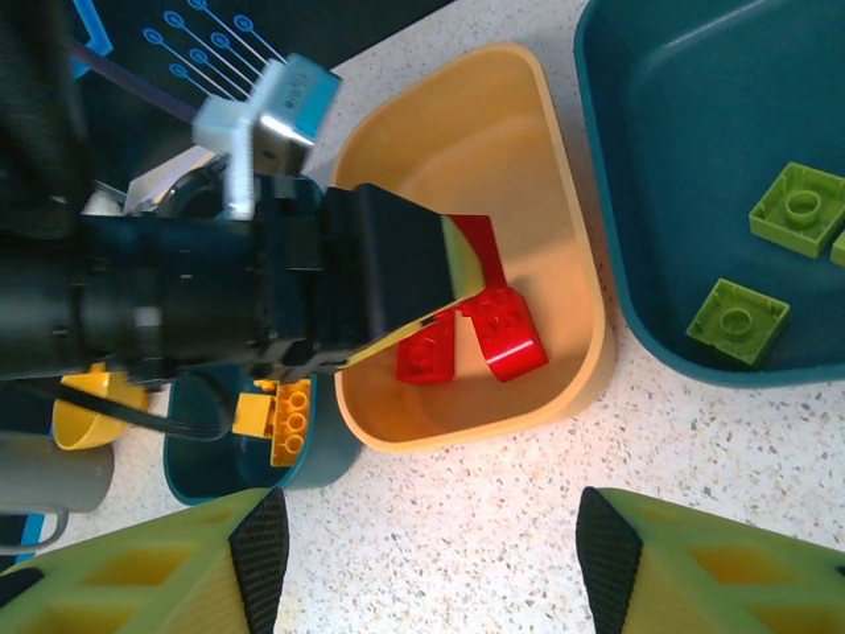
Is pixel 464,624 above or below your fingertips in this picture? Pixel 464,624 appears below the fingertips in the picture.
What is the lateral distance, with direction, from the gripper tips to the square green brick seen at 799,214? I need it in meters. Roughly 0.176 meters right.
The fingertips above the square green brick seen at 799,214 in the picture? No.
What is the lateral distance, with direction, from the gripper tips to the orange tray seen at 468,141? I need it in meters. Roughly 0.030 meters right.
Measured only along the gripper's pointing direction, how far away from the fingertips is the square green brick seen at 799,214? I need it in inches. I'd say 6.8 inches.
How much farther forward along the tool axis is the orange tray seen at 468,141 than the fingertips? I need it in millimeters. Estimated 339 millimeters.
